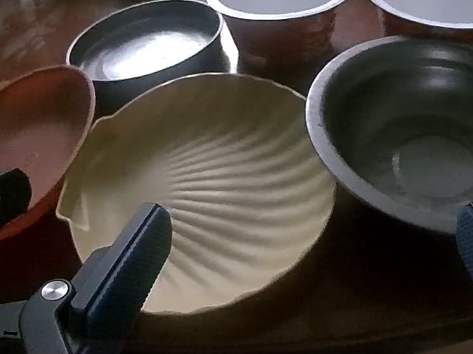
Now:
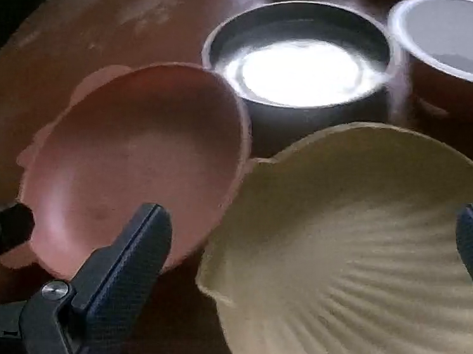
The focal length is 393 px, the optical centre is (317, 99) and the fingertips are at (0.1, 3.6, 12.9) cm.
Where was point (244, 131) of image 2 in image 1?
[93, 102]
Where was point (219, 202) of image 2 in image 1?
[74, 156]
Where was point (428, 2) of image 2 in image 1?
out of view
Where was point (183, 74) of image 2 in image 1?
[48, 75]
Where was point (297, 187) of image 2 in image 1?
[136, 133]
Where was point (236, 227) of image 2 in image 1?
[88, 172]
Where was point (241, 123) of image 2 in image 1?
[91, 97]
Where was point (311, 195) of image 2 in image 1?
[149, 140]
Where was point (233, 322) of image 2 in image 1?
[83, 237]
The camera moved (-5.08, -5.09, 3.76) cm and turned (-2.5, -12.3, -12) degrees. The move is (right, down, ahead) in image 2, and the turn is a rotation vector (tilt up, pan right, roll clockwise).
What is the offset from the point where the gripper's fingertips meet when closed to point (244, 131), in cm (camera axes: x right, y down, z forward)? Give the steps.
Match in image 1: (93, 102)
Lens distortion: too large to triangulate
Depth ≈ 20.3 cm
Right of the camera = (x − centre x) × depth ÷ focal length = (244 − 317) × 20.3 ÷ 393 = -3.8 cm
Down from the camera = (y − centre y) × depth ÷ focal length = (131 − 99) × 20.3 ÷ 393 = 1.7 cm
From the fingertips = (right, down, depth) − fingertips = (-3.8, 1.7, 20.3) − (0.1, 3.6, 12.9) = (-3.9, -1.9, 7.4) cm
Is that point where the fingertips would close? no
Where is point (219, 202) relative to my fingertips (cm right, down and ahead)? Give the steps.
Match in image 1: (74, 156)
Lens distortion: noticeable, but triangulation still works here
With the camera's turn undone = (74, 156) rotated by (2.5, 12.3, 12) degrees = (174, 96)
Parallax in y = 96 − 202 = -106 px
Pixels from centre = 96 − 99 = -3 px
Depth = (focal length × move down − pixels from centre × move ahead) ÷ parallax = (393 × (-5.09) − (-3) × 3.76) ÷ (-106) = (-2000.37 − (-11.28)) ÷ (-106) = -1989.09 ÷ (-106) = 18.8 cm
Right of the camera ≈ -4.9 cm
Down from the camera ≈ 5.2 cm
From the fingertips = (right, down, depth) − fingertips = (-4.9, 5.2, 18.8) − (0.1, 3.6, 12.9) = (-5.0, 1.6, 5.9) cm
Is that point where the fingertips would close? no
